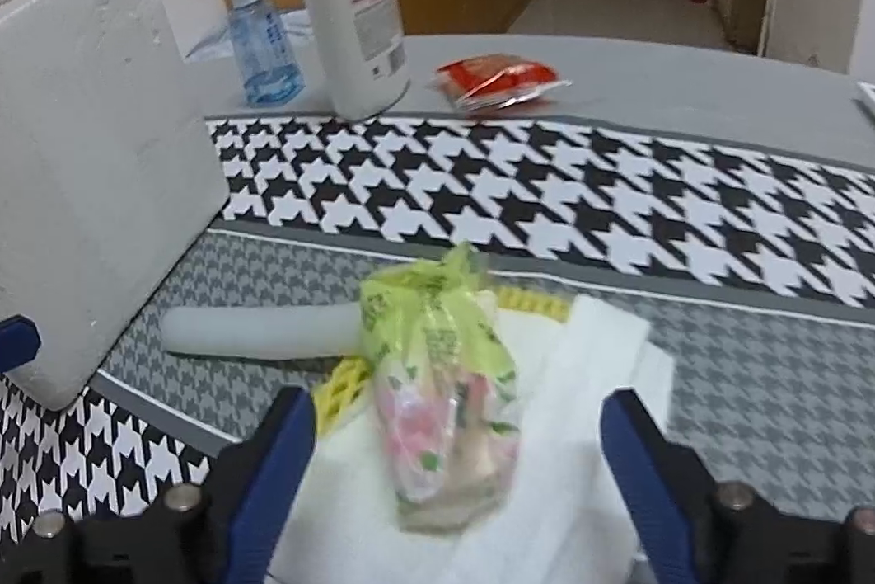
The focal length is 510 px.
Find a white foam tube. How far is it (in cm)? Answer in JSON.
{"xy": [259, 333], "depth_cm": 19.1}
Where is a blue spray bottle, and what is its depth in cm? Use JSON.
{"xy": [261, 40], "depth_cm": 35.3}
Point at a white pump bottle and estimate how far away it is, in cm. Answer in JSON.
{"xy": [354, 7], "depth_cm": 28.2}
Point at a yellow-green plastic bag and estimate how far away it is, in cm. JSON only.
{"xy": [449, 387], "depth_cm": 12.6}
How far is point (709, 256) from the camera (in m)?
0.20
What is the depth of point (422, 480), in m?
0.11
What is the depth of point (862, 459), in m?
0.12
